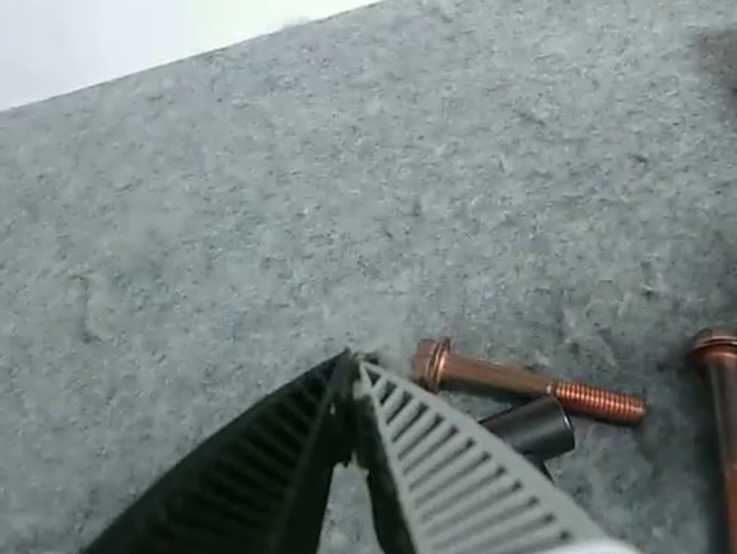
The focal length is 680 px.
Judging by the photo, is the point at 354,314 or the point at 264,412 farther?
the point at 354,314

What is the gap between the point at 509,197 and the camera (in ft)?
0.940

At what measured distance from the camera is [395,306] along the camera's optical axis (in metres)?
0.260

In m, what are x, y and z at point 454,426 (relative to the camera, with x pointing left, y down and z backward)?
(-0.013, 0.023, -0.106)

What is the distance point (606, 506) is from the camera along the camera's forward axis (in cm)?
19.4

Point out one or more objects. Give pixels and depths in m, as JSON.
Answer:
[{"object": "loose bolt", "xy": [524, 382], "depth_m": 0.216}, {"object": "black sleeve", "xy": [530, 426], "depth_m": 0.199}]

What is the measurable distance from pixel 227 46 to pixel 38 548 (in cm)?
31.3

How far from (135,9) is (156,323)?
22.4 cm

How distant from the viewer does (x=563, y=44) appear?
0.357 m

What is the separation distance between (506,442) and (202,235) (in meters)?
0.175

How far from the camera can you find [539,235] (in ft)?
0.880

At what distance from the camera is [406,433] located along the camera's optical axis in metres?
0.106

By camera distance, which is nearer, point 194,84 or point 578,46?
point 578,46

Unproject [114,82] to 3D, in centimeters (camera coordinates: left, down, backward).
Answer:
(15.7, -12.0, -42.7)

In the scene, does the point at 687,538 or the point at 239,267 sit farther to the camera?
the point at 239,267

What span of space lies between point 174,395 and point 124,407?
0.74 inches

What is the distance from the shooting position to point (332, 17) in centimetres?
42.9

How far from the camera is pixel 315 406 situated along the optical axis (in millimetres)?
112
